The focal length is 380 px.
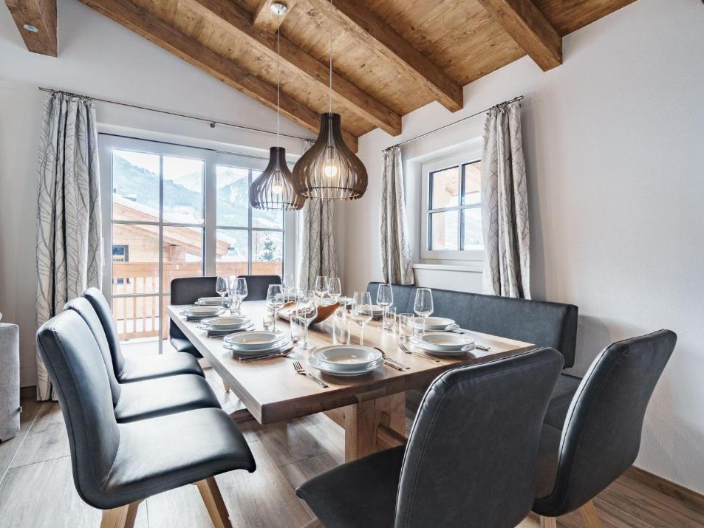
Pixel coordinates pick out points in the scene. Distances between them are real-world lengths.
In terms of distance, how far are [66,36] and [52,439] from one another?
284 cm

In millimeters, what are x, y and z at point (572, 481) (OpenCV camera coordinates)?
(557, 551, 945)

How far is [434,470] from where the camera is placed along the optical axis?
71 cm

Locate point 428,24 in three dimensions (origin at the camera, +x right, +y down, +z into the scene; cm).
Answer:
(48, -150, 235)

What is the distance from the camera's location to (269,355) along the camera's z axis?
1.37 m

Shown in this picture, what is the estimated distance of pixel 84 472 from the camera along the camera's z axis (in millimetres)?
978

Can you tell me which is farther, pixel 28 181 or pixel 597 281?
pixel 28 181

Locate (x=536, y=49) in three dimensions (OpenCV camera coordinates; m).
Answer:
(1.03, -1.19, 2.08)

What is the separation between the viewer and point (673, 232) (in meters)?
1.71

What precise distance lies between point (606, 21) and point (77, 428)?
279cm

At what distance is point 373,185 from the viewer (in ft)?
12.2

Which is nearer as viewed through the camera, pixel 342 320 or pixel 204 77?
pixel 342 320

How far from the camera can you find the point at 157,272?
3.33 m

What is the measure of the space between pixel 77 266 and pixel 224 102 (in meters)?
1.85

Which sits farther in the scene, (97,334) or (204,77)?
(204,77)

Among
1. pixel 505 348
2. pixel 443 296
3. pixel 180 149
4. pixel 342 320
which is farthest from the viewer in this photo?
pixel 180 149

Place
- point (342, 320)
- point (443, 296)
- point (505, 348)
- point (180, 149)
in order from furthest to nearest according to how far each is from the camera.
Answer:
point (180, 149), point (443, 296), point (342, 320), point (505, 348)

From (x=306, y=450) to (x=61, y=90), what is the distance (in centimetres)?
310

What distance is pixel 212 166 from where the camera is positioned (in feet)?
11.6

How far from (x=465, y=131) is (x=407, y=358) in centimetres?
204

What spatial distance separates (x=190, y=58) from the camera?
3.14 m

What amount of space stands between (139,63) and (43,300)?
6.57ft

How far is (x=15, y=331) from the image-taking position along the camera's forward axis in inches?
85.4
